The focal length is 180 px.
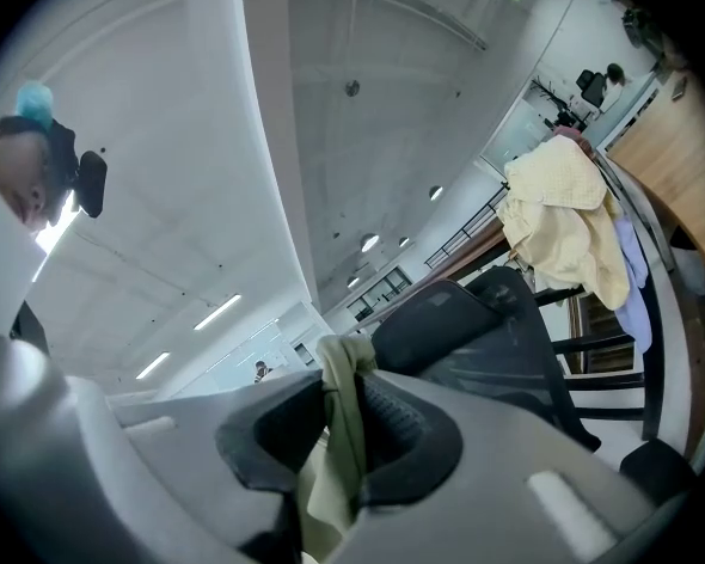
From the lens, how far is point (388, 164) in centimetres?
359.9

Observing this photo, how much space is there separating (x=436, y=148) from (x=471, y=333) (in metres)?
5.509

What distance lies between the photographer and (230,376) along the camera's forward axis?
3510 mm

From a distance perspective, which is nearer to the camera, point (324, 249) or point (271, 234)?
point (271, 234)

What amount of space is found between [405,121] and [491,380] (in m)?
4.211

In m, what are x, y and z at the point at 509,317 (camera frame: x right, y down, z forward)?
(0.345, 0.077, 0.324)

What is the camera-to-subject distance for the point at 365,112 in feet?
7.364

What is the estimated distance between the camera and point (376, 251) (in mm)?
6869

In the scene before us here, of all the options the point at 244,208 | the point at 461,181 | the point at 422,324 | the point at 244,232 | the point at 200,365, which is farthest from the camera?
the point at 461,181

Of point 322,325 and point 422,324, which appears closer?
point 422,324

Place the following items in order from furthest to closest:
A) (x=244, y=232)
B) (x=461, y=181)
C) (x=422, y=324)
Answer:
1. (x=461, y=181)
2. (x=244, y=232)
3. (x=422, y=324)

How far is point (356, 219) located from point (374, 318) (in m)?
3.825

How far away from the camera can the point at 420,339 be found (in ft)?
1.386

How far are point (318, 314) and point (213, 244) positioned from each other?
277.3 cm

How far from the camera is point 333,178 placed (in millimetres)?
3112

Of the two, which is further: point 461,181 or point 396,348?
point 461,181

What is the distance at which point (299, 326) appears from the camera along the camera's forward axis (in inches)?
175.60

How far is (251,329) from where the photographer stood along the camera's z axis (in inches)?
159.39

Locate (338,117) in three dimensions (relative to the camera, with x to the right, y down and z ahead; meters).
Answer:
(-0.175, -2.431, 2.106)

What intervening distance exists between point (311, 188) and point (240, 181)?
121.4 centimetres

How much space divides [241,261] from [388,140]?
4.031 m

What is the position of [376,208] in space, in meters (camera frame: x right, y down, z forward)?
(0.700, -2.067, 4.844)

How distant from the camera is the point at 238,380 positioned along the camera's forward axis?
11.510ft
